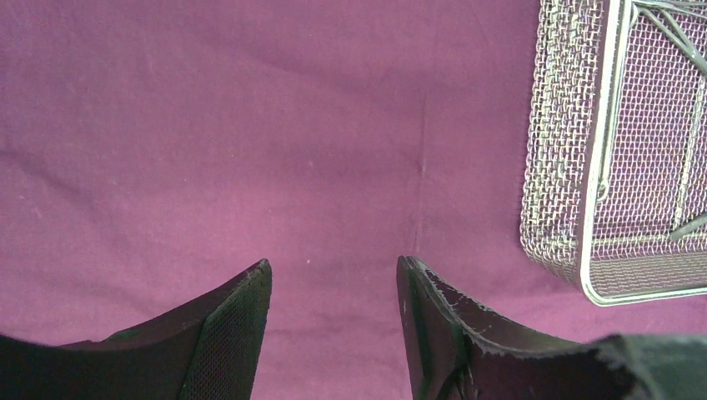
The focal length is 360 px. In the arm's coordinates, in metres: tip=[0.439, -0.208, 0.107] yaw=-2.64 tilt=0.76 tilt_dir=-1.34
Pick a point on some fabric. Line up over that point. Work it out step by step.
Fabric: at (293, 132)
Where the gripper would land: (312, 224)
Offset right in the image ≈ -0.011 m
Offset up in the image ≈ 0.059 m
Image right, in the arm's axes = (cos(yaw), sin(yaw)) = (cos(-2.64), sin(-2.64)) = (-0.877, -0.481)
Image up, in the arm's axes = (-sin(yaw), cos(yaw)) = (0.481, -0.877)
Move = offset right * image right + offset up * image up = -0.011 * (-0.877, -0.481) + 0.059 * (0.481, -0.877) = (0.038, -0.046) m
New position = tip + move = (0.439, -0.208) + (0.038, -0.046) = (0.477, -0.254) m
Distance to move = sqrt(0.038^2 + (-0.046)^2) = 0.060 m
Lined up already (within 0.02 m)? 0.060 >= 0.02, so no
